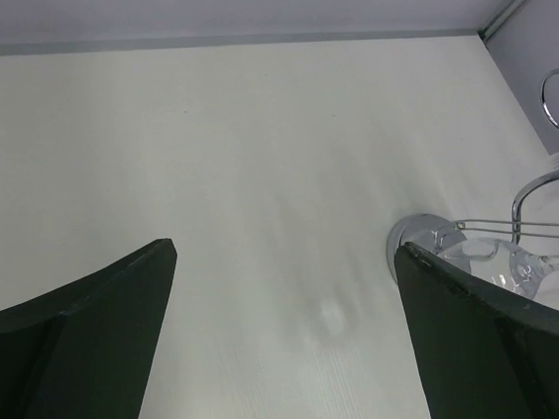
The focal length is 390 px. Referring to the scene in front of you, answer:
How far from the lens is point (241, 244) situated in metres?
0.533

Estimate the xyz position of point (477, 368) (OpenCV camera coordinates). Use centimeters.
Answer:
(4.4, 3.6, 8.7)

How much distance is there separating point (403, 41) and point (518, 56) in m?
0.280

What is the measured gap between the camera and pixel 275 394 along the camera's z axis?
47.2 cm

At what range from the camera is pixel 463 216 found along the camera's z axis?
2.133 feet

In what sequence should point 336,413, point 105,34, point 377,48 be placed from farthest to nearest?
point 377,48 > point 105,34 > point 336,413

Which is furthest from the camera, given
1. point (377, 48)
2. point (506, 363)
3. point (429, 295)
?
point (377, 48)

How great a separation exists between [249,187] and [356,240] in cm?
17.7

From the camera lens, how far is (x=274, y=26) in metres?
0.704

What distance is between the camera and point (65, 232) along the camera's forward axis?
48.2 centimetres

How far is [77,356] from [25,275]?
17.75 inches

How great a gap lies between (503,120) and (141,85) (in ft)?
2.266

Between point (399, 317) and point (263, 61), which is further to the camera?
point (263, 61)

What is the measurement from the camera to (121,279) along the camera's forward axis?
10.5 cm

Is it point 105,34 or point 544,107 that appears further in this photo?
point 544,107

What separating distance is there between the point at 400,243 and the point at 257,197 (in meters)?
0.228

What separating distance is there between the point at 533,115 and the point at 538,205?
237mm

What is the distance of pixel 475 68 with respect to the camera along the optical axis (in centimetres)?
81.2

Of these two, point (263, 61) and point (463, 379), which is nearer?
point (463, 379)

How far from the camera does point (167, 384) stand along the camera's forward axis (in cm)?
44.7

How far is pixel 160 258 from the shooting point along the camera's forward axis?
0.445 ft

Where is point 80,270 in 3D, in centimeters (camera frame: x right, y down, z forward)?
(-24.1, 7.5, 47.0)

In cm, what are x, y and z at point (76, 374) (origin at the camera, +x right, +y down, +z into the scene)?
(-4.3, 3.6, 8.3)
